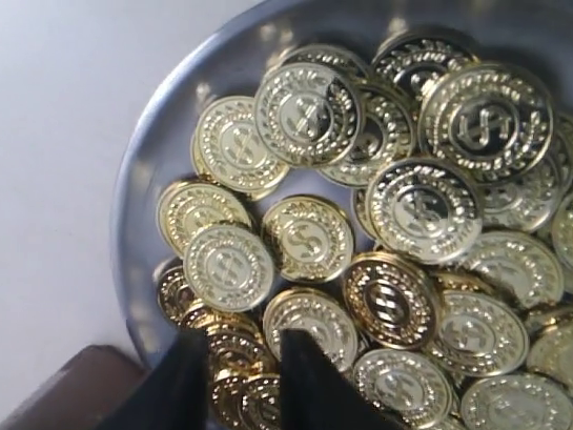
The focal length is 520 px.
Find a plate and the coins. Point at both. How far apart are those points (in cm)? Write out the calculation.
Plate: pixel (127, 242), depth ≈ 19.7 cm
Coins: pixel (424, 208), depth ≈ 15.6 cm
Difference in the image plane ≈ 9.9 cm
Depth difference = 19.7 - 15.6 = 4.1 cm
Total distance = √(difference in the image plane² + depth difference²) = √(9.9² + 4.1²) = 10.7 cm
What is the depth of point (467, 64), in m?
0.141
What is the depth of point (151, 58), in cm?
17.3
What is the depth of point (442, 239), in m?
0.158
